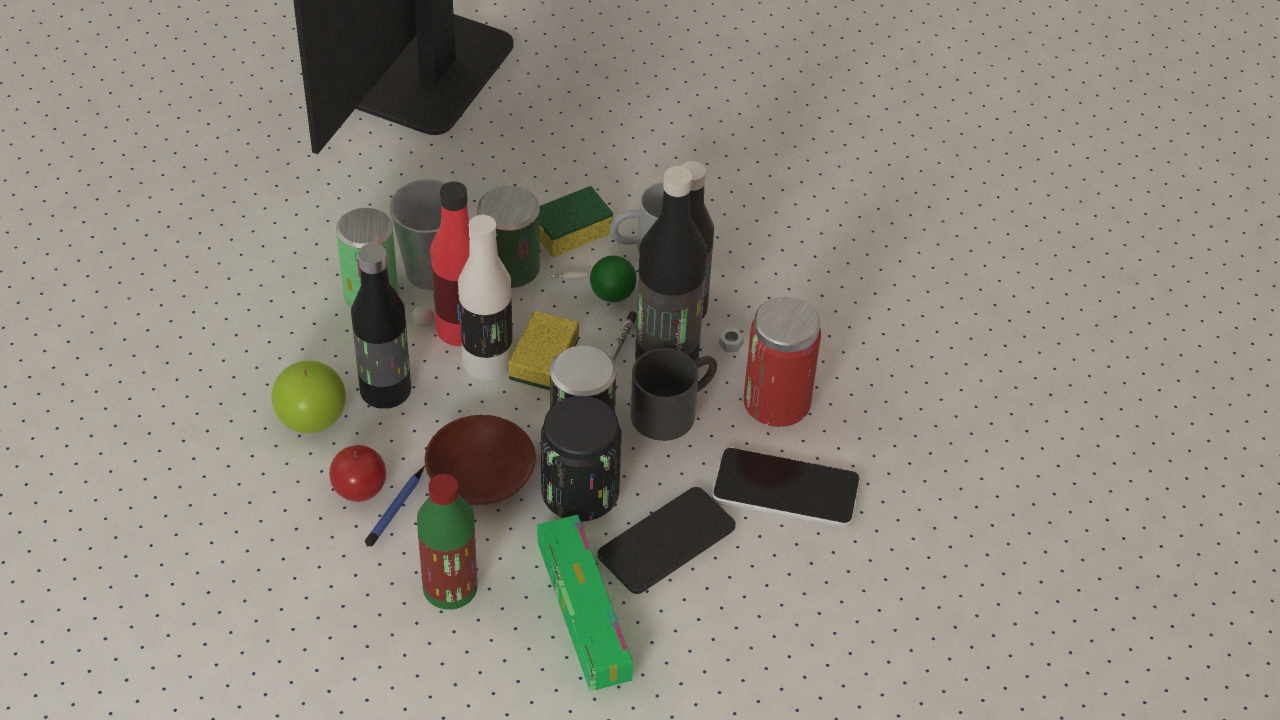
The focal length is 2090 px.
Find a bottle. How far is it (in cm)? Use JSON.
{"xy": [671, 274], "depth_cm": 232.0}
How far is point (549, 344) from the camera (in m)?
2.451
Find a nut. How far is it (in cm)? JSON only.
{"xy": [731, 335], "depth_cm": 250.2}
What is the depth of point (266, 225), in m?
2.605
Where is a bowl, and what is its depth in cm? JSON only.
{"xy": [482, 457], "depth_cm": 237.4}
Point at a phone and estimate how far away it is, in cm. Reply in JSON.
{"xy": [666, 540], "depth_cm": 230.2}
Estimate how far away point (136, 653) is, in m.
2.198
